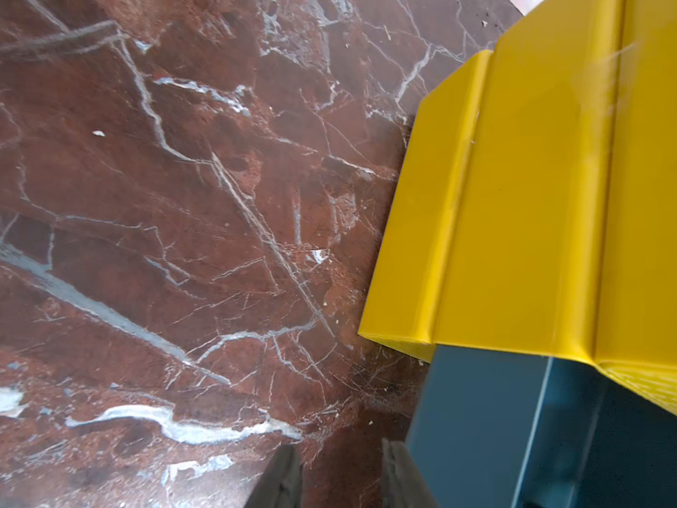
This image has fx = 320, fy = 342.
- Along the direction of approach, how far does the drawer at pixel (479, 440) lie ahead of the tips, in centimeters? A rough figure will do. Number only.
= 3
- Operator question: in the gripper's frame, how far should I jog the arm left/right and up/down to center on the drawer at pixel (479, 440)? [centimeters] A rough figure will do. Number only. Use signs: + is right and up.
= [6, -3]
